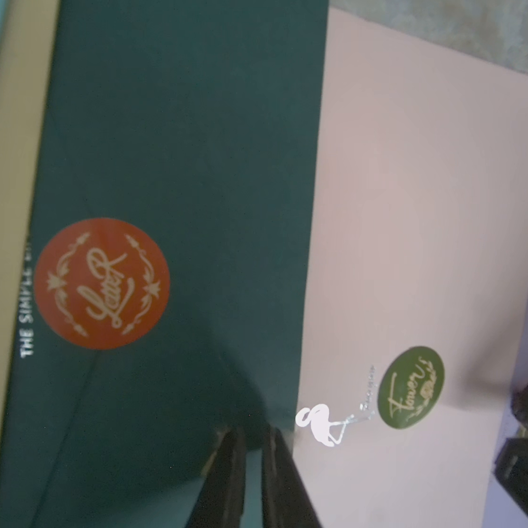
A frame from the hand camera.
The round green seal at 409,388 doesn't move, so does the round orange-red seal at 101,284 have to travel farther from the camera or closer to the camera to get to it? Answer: Farther.
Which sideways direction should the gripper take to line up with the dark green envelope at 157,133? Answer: Left.
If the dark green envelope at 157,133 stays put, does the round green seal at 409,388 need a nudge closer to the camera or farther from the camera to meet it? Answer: Closer.
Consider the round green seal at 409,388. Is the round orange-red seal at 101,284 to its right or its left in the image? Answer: Left.
